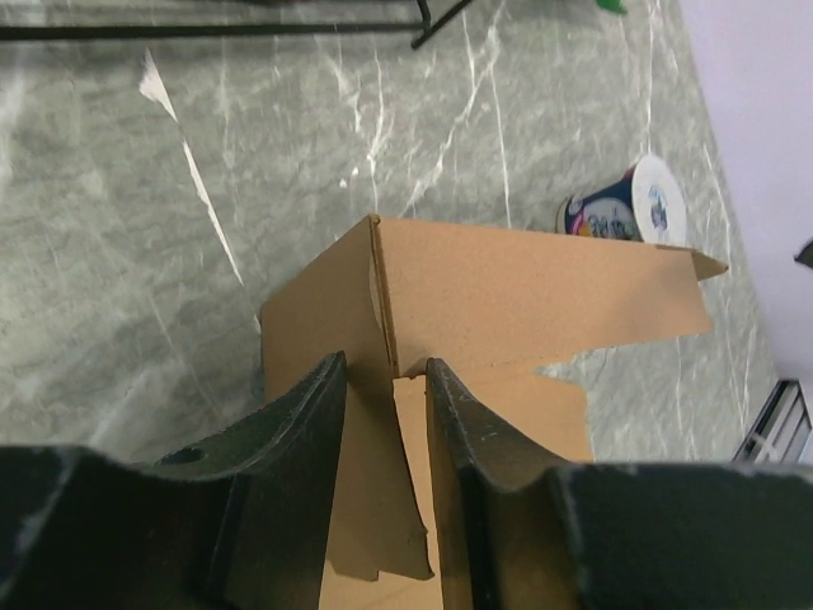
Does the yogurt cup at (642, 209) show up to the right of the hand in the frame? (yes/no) yes
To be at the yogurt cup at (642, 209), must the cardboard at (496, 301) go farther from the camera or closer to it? farther
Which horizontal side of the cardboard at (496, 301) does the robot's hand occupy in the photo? left
